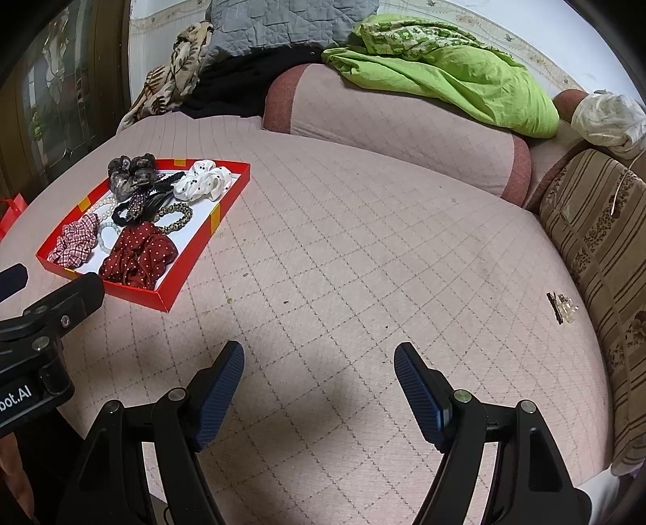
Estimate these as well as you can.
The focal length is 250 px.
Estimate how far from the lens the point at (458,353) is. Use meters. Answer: 0.214 m
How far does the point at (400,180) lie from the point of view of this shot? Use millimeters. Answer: 443 mm
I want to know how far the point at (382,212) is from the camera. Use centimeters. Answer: 35.5 cm
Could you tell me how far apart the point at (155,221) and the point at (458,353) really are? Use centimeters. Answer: 38.3 cm
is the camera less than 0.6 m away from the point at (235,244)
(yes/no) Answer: Yes
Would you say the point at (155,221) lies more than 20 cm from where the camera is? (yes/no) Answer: Yes
